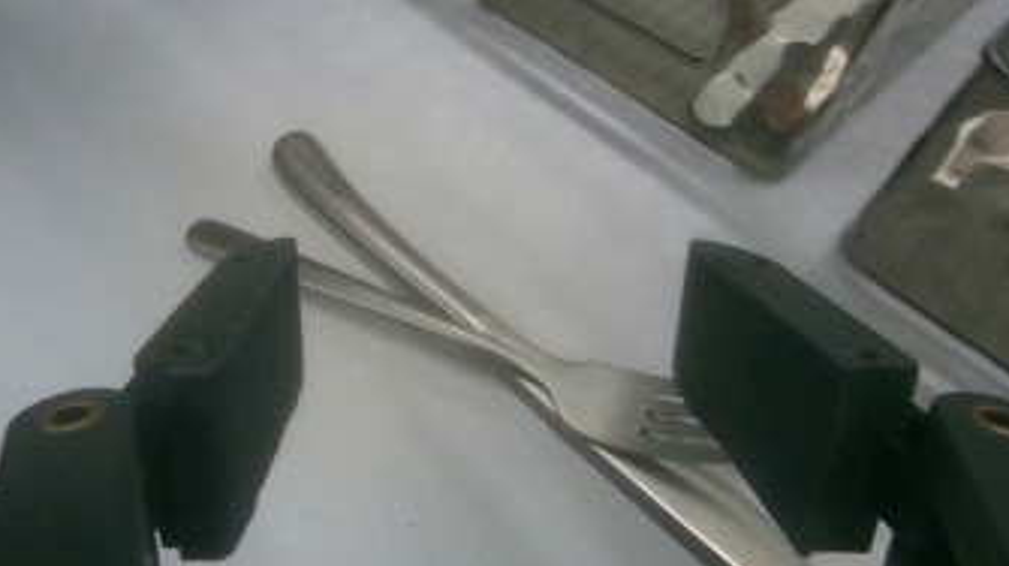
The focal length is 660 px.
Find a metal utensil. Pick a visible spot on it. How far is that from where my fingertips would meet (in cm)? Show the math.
Where the fingertips would meet: pixel (481, 276), depth ~ 11.2 cm
Metal utensil: pixel (618, 404), depth ~ 17.7 cm
Forward = object depth - fingertip depth = 17.7 - 11.2 = 6.5 cm
Right of the fingertips ~ 4.2 cm
Down from the fingertips ~ 3.9 cm
Total distance = sqrt(forward**2 + right**2 + down**2) = sqrt(6.5**2 + 4.2**2 + 3.9**2) = 8.7 cm
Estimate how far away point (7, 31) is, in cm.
30.0
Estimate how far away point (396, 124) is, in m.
0.251
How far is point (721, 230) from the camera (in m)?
0.214
